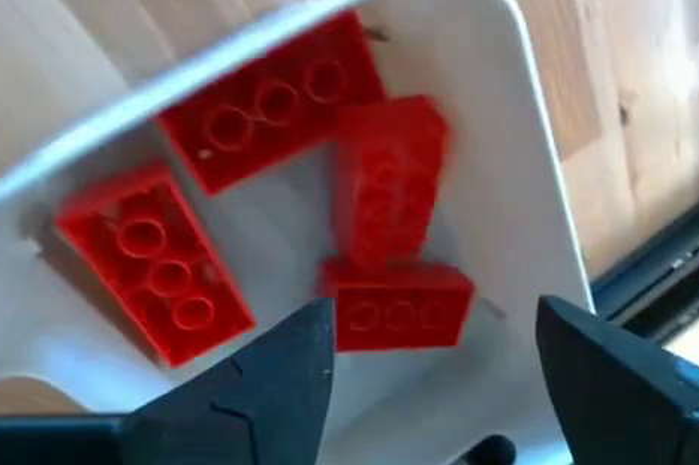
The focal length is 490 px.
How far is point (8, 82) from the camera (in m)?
0.14
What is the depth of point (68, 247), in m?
0.15
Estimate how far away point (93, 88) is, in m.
0.15
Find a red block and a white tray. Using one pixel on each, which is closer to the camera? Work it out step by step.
Red block: pixel (132, 226), depth ≈ 14.7 cm
White tray: pixel (410, 419), depth ≈ 24.1 cm
Depths: 14.7 < 24.1
Answer: red block
